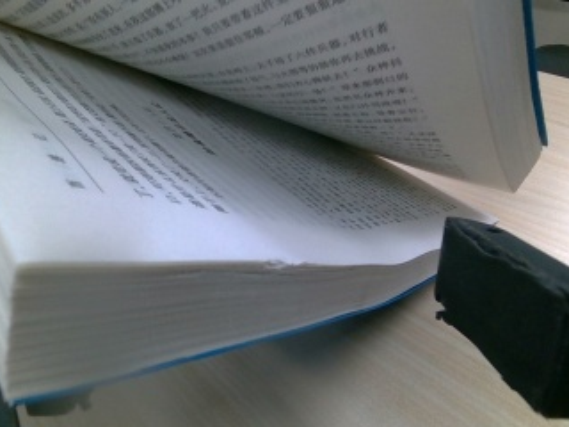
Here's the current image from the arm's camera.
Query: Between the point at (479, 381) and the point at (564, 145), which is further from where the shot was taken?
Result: The point at (564, 145).
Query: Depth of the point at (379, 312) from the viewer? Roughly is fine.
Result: ~193 mm.
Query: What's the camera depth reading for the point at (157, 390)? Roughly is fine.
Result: ~155 mm.
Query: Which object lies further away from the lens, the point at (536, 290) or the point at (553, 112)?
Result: The point at (553, 112).
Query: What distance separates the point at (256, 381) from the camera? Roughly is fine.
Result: ~162 mm.
